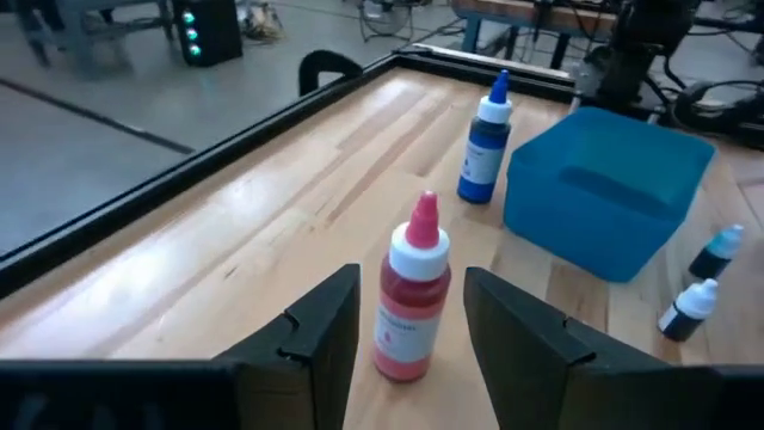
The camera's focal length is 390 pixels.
1. what's the camera-frame offset from the blue-tipped bottle located at (x=490, y=130) to the red cap located at (x=423, y=234) (left/right, up/down, forward/back)? [cm]
left: 7.3; down: 8.1; back: 16.0
2. The blue-tipped bottle located at (x=490, y=130) stays put while the red-capped small plastic bottle located at (x=414, y=278) is moved to it. Is that move closer to the camera or farther from the camera?
farther
3. Tell me if the blue-tipped bottle located at (x=490, y=130) is up or down from the red-capped small plastic bottle located at (x=414, y=278) in this photo.
up
